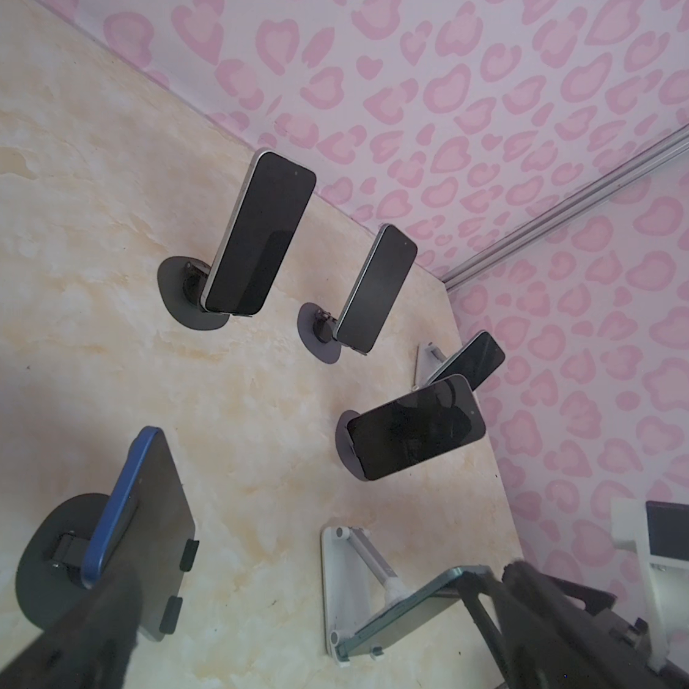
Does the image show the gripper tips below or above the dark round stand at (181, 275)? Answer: below
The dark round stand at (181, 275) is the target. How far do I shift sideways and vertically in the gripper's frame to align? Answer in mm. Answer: 140 mm left, 41 mm down
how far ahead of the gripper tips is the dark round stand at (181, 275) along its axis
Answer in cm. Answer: 36.3 cm
